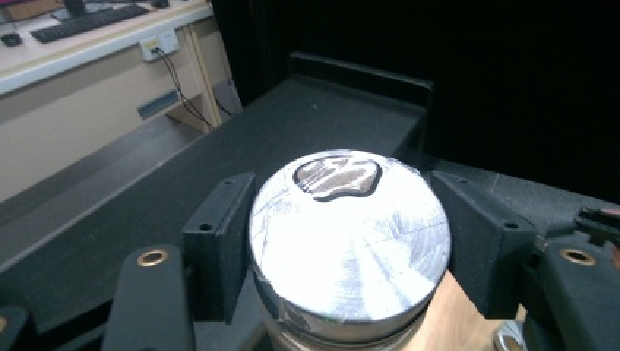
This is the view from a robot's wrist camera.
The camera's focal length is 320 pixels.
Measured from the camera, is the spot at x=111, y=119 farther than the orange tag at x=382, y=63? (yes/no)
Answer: no orange tag in this image
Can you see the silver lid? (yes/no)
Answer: yes
